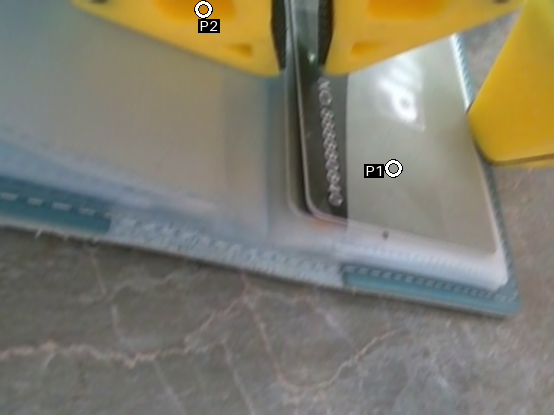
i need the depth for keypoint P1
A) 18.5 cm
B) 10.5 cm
B

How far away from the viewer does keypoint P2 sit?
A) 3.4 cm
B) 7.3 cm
B

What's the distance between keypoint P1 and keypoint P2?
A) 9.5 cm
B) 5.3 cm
B

